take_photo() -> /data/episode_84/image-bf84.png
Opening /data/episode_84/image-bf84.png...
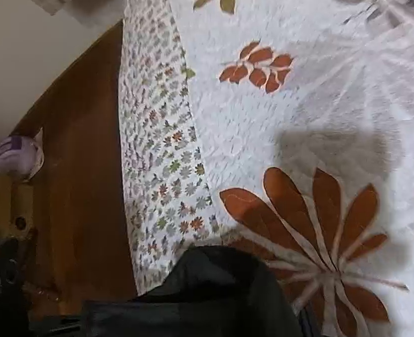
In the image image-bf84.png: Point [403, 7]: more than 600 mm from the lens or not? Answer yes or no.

no

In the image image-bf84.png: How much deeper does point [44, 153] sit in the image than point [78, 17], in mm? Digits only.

429

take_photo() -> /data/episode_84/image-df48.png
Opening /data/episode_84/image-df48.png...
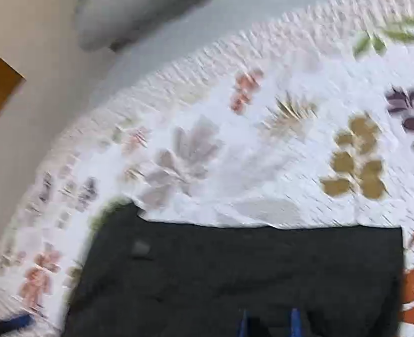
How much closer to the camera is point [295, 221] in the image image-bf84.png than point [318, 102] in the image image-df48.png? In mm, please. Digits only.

76

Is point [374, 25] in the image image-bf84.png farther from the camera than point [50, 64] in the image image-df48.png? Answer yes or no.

no

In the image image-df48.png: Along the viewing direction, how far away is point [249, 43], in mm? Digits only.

589

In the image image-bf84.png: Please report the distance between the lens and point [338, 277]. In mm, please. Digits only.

230

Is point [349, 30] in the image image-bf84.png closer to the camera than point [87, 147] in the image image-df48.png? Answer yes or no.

yes

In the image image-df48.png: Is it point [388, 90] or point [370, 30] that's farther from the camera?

point [370, 30]

